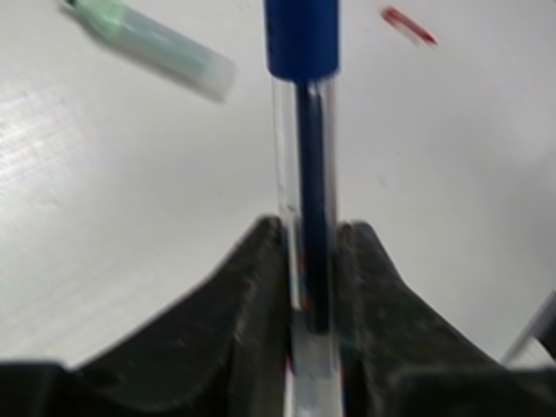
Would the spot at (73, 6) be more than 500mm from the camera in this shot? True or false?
False
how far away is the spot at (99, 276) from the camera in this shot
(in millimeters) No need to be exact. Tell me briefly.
Looks like 373mm.
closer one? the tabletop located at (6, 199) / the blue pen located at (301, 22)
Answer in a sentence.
The blue pen is the nearer one.
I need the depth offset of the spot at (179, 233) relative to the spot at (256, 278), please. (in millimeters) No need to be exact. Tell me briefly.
295mm behind.
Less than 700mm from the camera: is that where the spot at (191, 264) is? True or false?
True
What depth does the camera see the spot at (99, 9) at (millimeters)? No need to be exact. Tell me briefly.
419mm or so.
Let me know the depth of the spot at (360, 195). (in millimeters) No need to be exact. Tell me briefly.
Maybe 487mm.
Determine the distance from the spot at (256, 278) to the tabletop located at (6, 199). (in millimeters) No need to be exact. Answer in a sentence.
My estimate is 279mm.
